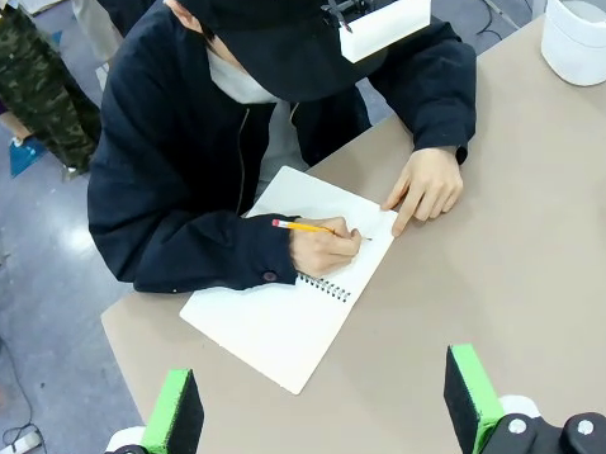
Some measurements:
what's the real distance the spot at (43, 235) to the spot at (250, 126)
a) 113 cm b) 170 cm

b

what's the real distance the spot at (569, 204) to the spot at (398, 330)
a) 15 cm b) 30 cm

b

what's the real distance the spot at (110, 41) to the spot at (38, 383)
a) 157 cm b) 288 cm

a

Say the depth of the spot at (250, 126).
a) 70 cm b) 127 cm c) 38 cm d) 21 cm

a

